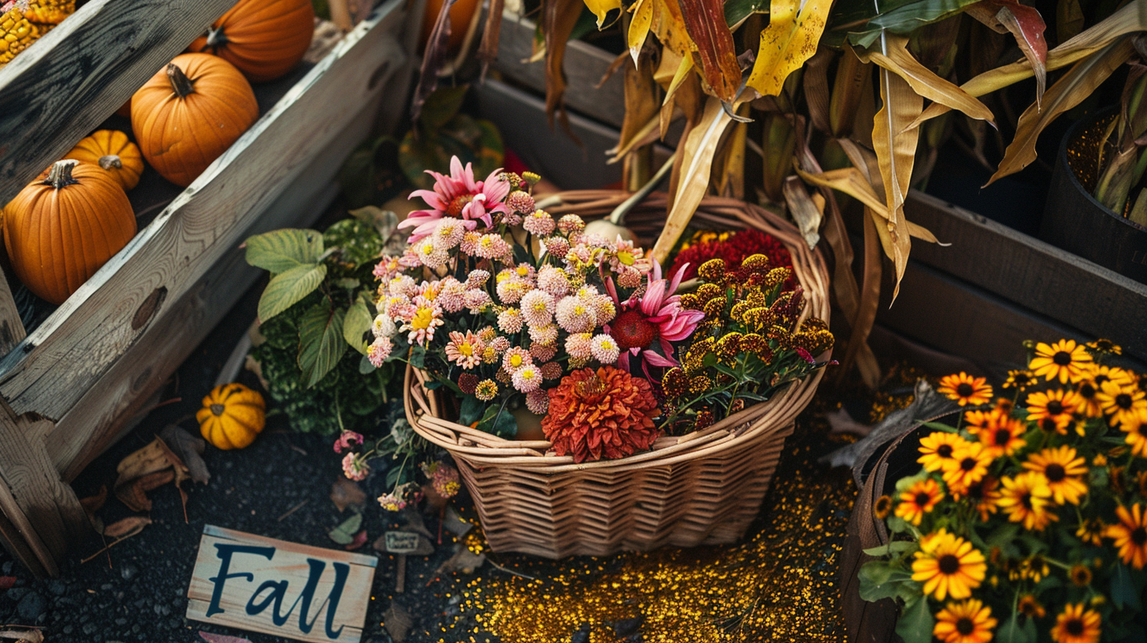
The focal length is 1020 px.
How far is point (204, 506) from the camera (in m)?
1.174
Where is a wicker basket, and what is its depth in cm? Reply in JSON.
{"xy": [636, 484], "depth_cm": 99.0}
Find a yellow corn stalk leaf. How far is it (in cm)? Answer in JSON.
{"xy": [693, 175], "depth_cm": 109.5}
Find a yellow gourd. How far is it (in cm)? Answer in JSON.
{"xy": [111, 156], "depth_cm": 109.6}
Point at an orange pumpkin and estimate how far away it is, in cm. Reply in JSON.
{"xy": [191, 115], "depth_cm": 112.9}
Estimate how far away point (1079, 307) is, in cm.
110.1
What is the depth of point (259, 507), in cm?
117.9
